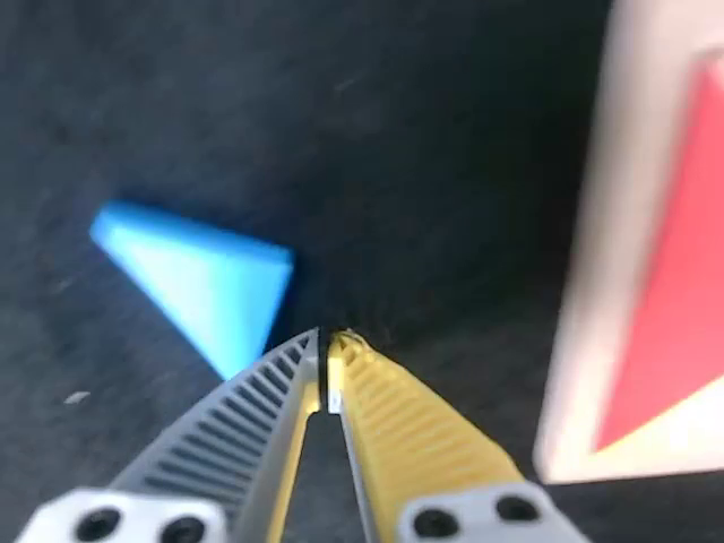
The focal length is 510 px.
range pixel 430,446 to the light blue triangle located at 198,273 (millimeters) = 53
tray (x, y) = 618,227
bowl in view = nope
lens-to-pixel 169,151 distance (millimeters) = 89
